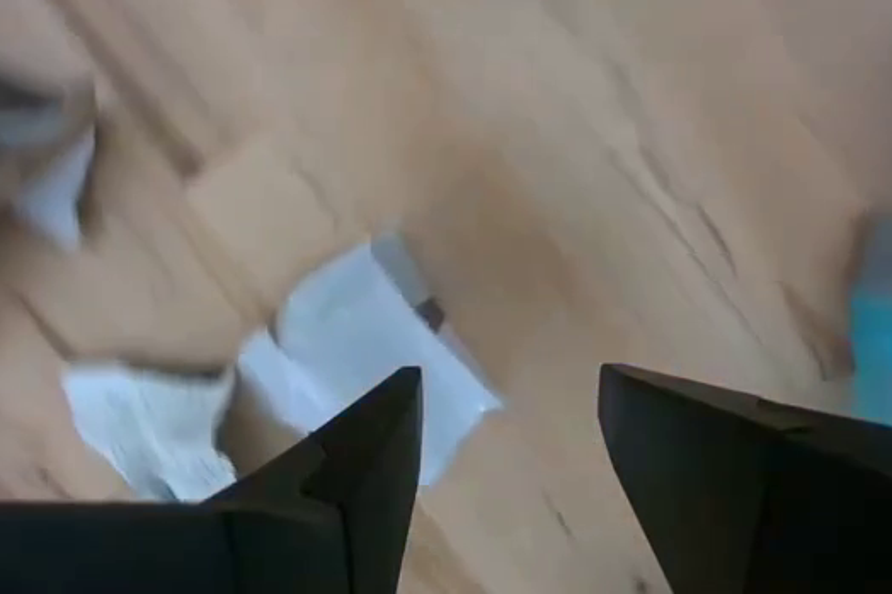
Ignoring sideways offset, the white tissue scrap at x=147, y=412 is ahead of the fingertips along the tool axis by 6 centimetres.
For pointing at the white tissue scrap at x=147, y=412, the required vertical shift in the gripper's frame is down.
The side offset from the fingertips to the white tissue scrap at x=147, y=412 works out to 11 centimetres left.
